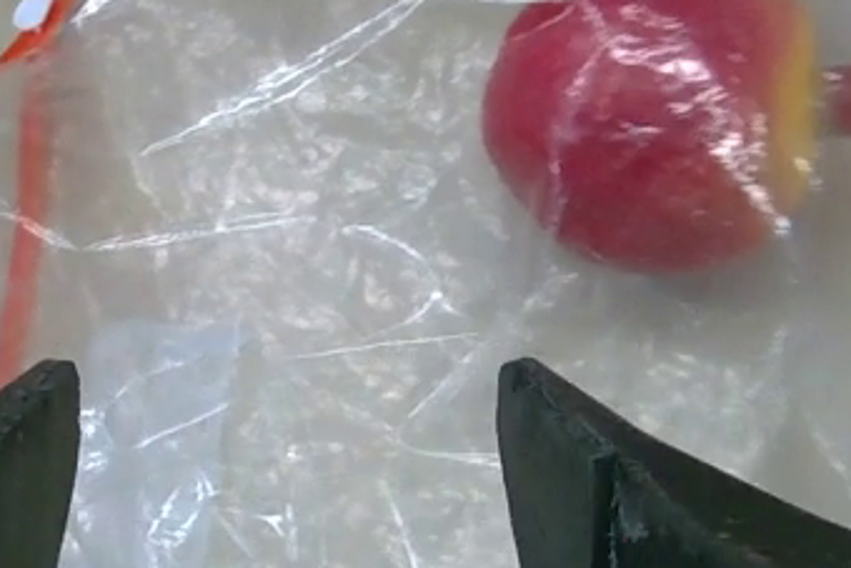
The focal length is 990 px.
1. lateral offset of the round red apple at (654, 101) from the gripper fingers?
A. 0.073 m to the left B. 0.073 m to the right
B
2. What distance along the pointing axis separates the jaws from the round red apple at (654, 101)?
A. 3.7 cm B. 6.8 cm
B
